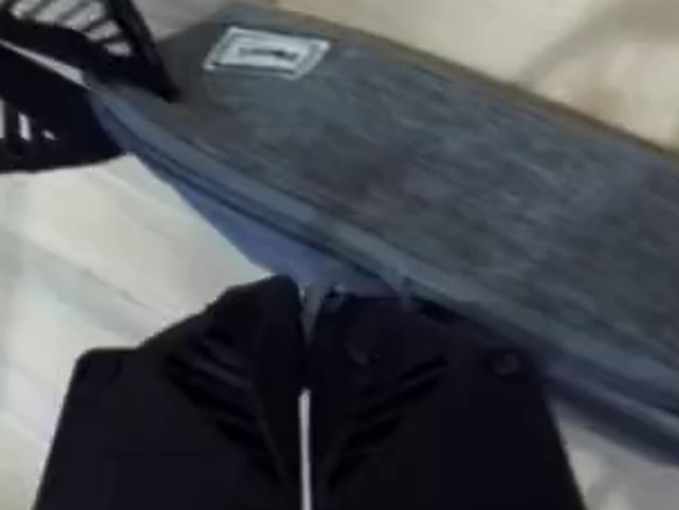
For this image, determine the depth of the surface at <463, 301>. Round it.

Roughly 0.20 m.

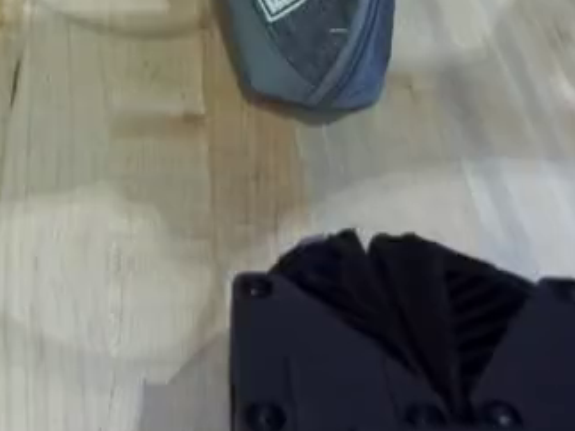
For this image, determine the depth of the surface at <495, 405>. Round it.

Roughly 0.11 m.

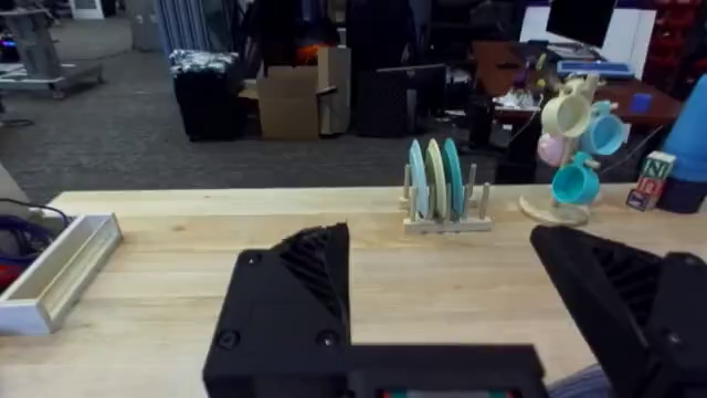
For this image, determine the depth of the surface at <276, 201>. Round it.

Roughly 0.67 m.

